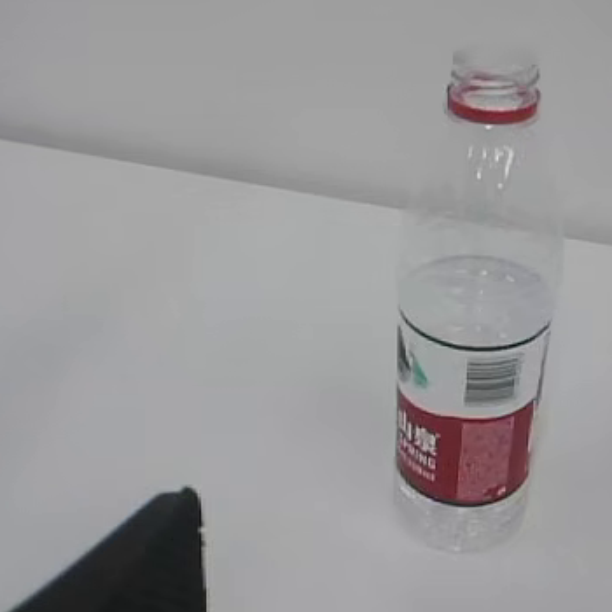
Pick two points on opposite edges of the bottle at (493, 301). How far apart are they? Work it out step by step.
True size ≈ 5.9 cm
Edges: (398, 294), (553, 306)
Size in the image = sqrt((553 - 398)^2 + (306 - 294)^2) = 155 px
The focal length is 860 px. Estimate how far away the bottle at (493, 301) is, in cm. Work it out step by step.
Depth = focal length * true size / size in the image = 860 * 5.9 / 155 = 32.7 cm
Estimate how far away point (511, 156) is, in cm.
28.9
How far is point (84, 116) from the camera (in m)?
0.701
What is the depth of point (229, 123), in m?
0.667
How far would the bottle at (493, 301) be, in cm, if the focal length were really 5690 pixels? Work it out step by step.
Depth = focal length * true size / size in the image = 5690 * 5.9 / 155 = 216.6 cm
